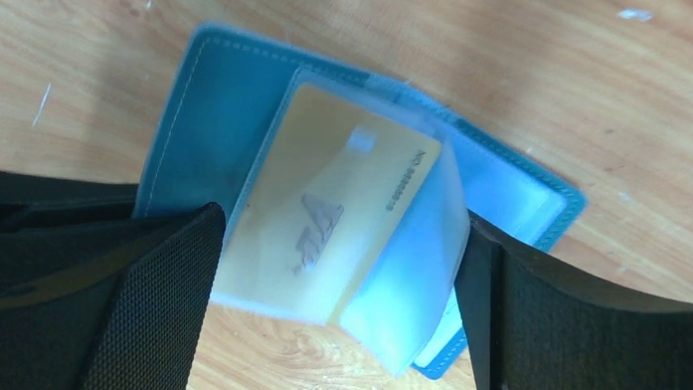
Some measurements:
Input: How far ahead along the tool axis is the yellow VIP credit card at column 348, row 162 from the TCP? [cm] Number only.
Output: 0.7
